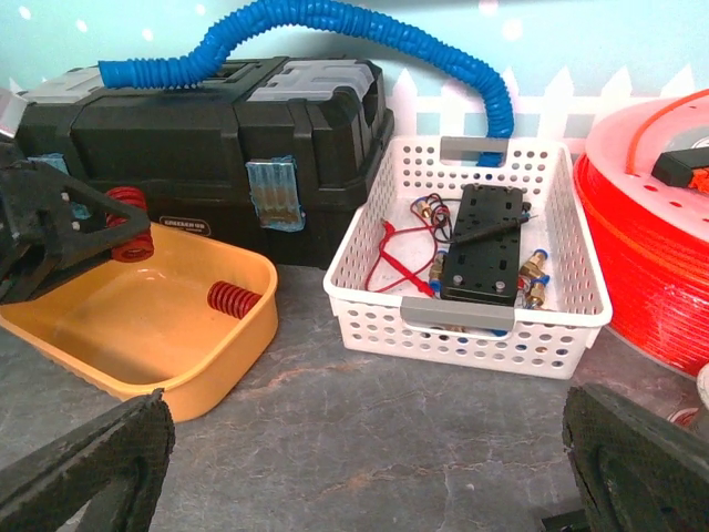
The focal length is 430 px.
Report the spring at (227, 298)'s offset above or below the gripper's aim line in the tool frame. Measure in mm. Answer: down 145 millimetres
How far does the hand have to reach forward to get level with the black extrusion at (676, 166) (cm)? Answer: 25.7 centimetres
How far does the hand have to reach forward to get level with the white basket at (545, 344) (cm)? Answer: 18.7 centimetres
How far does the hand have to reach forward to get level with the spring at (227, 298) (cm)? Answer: 28.4 centimetres
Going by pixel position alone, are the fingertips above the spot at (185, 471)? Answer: yes
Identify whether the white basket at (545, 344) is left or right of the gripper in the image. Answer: right
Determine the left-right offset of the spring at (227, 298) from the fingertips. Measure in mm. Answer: left 126 millimetres
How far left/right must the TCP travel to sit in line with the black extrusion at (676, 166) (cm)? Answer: right 24.2 centimetres
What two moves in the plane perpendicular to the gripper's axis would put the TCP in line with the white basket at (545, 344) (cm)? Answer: right 13.9 centimetres / down 12.2 centimetres
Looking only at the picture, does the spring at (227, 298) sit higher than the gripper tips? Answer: yes
